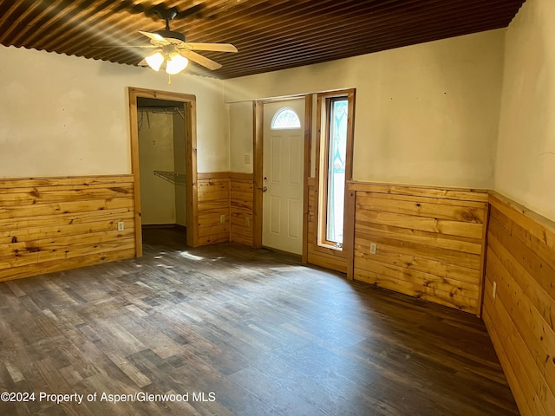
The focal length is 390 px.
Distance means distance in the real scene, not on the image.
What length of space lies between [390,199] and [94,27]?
311cm

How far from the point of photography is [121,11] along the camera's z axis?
2.96m

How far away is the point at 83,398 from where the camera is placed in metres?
2.19

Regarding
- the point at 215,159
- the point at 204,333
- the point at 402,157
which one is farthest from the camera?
the point at 215,159

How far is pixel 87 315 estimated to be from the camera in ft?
10.8

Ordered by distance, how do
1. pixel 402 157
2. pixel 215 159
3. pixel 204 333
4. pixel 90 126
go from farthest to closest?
pixel 215 159 > pixel 90 126 > pixel 402 157 > pixel 204 333

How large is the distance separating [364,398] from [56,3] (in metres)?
3.36

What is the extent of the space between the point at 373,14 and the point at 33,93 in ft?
11.7

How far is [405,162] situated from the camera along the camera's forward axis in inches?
151

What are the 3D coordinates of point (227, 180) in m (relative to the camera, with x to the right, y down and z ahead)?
(-0.77, -0.42, 6.03)

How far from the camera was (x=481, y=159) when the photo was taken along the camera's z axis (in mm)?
3340

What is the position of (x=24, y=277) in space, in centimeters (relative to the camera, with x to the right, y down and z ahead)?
(-274, 76, 426)

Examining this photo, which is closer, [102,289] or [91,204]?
[102,289]

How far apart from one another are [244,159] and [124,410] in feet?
13.6

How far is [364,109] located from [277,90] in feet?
4.57

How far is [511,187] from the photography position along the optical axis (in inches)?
106

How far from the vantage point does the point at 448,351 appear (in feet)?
9.06

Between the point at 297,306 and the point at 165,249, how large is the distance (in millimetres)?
2744

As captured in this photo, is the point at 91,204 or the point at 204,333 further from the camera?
the point at 91,204

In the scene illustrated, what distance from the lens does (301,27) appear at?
329 cm

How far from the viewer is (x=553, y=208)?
1.81 meters

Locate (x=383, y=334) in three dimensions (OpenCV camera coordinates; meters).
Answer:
(0.81, 0.96, 3.00)

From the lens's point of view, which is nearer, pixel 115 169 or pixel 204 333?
pixel 204 333
